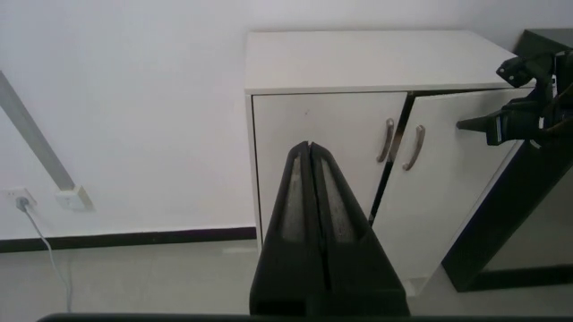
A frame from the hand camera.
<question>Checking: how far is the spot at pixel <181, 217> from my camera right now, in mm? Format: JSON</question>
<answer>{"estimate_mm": 1097}</answer>
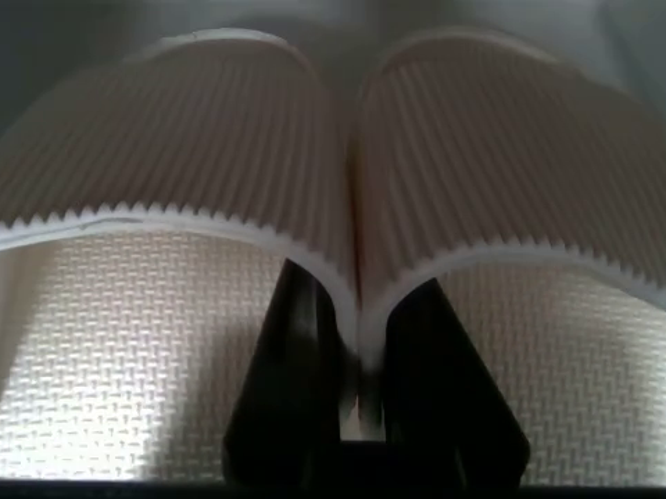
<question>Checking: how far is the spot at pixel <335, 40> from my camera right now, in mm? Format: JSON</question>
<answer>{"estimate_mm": 239}</answer>
